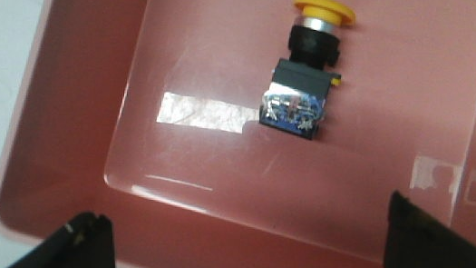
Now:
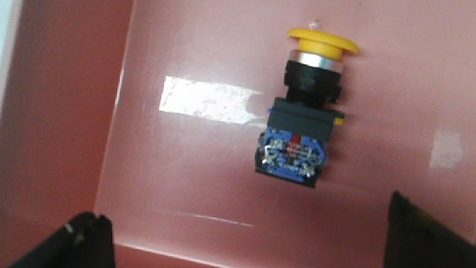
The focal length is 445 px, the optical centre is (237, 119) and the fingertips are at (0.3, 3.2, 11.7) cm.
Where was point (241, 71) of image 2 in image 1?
[249, 37]
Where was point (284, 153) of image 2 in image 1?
[285, 107]
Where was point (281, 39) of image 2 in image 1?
[287, 10]
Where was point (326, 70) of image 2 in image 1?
[327, 34]
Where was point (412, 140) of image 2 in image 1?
[400, 107]
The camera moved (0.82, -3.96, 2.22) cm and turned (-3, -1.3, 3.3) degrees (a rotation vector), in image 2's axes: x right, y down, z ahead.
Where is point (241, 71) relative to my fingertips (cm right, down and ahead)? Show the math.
In image 1: (249, 37)
Lens distortion: small
With the camera's turn undone = (249, 37) rotated by (3, 1.3, -3.3) degrees = (254, 12)
Parallax in y = 12 - 71 = -59 px
Pixels from centre = 12 - 119 = -107 px
Depth = (focal length × move down - pixels from centre × move ahead) / parallax = (445 × (-3.96) - (-107) × 2.22) / (-59) = (-1762.2 - (-237.54)) / (-59) = -1524.66 / (-59) = 25.8 cm
Right of the camera = (x - centre x) × depth / focal length = (241 - 237) × 25.8 / 445 = 0.2 cm
Down from the camera = (y - centre y) × depth / focal length = (71 - 119) × 25.8 / 445 = -2.8 cm
Offset = (right, down, depth) - fingertips = (0.2, -2.8, 25.8) - (0.3, 3.2, 11.7) = (-0.1, -6.0, 14.1) cm
Is that point where the fingertips would close? no
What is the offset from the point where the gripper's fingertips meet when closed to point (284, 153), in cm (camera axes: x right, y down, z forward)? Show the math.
In image 1: (285, 107)
Lens distortion: small
With the camera's turn undone = (285, 107) rotated by (3, 1.3, -3.3) degrees = (294, 81)
Parallax in y = 81 - 153 = -72 px
Pixels from centre = 81 - 119 = -38 px
Depth = (focal length × move down - pixels from centre × move ahead) / parallax = (445 × (-3.96) - (-38) × 2.22) / (-72) = (-1762.2 - (-84.36)) / (-72) = -1677.84 / (-72) = 23.3 cm
Right of the camera = (x - centre x) × depth / focal length = (284 - 237) × 23.3 / 445 = 2.5 cm
Down from the camera = (y - centre y) × depth / focal length = (153 - 119) × 23.3 / 445 = 1.8 cm
Offset = (right, down, depth) - fingertips = (2.5, 1.8, 23.3) - (0.3, 3.2, 11.7) = (2.2, -1.4, 11.6) cm
Is that point where the fingertips would close? no
